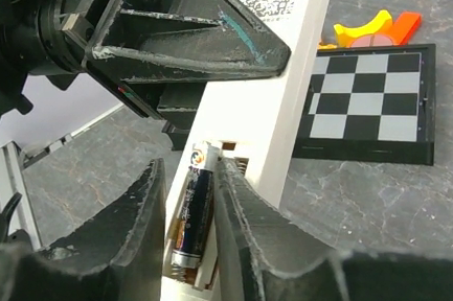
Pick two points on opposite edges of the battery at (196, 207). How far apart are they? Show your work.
Physical span ≈ 4.6 cm
Opposite edges: (179, 280), (211, 145)
Span in pixels = √((211 - 179)² + (280 - 145)²) = 139 px
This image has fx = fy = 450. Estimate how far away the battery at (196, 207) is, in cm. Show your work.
Distance = focal length · physical span / span in pixels = 450 · 4.6 / 139 = 14.9 cm
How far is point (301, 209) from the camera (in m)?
0.479
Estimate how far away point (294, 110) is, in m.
0.164
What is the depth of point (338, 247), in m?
0.435
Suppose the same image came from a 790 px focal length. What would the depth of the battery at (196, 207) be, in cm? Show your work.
Distance = focal length · physical span / span in pixels = 790 · 4.6 / 139 = 26.1 cm
